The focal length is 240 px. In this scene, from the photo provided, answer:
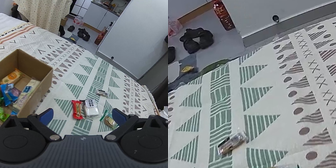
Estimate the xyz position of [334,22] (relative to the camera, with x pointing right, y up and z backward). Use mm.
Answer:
(199, 154, -540)

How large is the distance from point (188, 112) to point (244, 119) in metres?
0.177

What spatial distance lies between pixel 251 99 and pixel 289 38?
0.639 feet

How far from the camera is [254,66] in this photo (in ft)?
1.826

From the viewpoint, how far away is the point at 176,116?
56.7 cm

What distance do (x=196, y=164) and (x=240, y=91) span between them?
0.600ft

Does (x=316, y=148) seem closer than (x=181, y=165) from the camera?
Yes

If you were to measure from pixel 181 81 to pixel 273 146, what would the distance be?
4.519ft

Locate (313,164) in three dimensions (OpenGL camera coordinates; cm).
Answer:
(8.9, -11.3, -31.7)

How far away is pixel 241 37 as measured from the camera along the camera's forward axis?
67.66 inches

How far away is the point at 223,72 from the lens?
599mm

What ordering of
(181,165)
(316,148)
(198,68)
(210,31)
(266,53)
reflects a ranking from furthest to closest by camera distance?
(210,31)
(198,68)
(266,53)
(181,165)
(316,148)

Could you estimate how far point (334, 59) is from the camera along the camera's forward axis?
0.452 metres

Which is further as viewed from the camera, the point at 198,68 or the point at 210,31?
the point at 210,31

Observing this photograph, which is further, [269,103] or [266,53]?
[266,53]

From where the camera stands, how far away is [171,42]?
2.295m

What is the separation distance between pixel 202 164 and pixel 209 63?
127.9 cm

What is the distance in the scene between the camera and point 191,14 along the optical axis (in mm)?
2562

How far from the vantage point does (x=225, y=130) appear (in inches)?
17.65

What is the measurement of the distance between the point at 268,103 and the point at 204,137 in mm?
147

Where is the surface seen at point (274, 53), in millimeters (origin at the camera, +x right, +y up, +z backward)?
(53, 73, -558)

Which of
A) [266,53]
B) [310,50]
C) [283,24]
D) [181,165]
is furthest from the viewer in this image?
[283,24]

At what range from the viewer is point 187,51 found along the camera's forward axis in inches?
76.00
